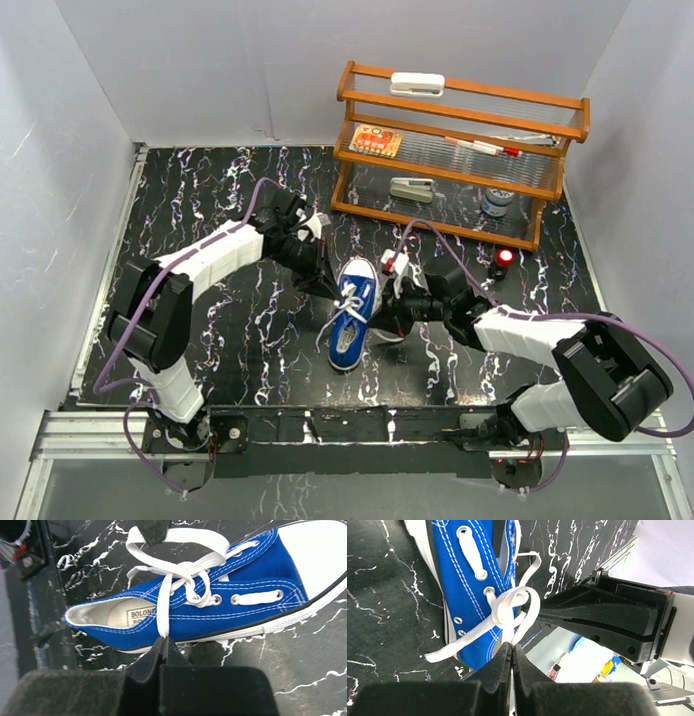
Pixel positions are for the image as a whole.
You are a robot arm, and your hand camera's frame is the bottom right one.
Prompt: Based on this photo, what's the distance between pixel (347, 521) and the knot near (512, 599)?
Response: around 0.114 meters

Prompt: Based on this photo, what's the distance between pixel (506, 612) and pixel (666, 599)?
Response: around 0.125 meters

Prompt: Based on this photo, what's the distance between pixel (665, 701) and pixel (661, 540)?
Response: around 0.565 meters

